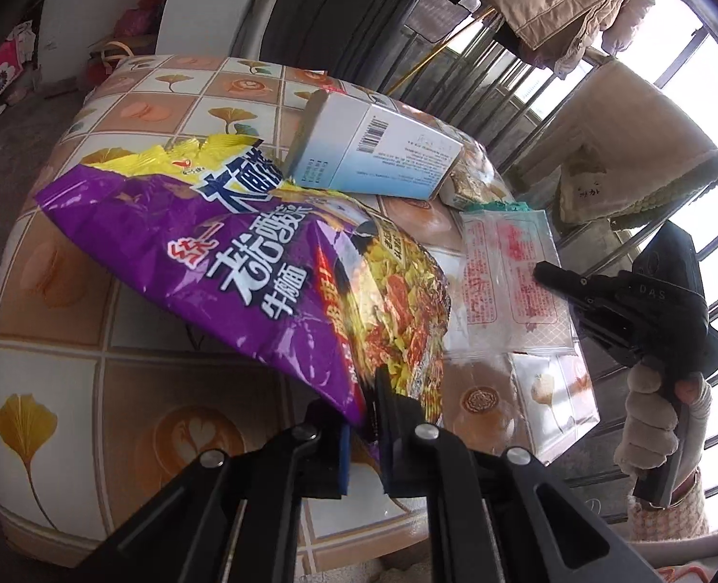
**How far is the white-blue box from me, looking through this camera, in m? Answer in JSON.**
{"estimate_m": 0.21}

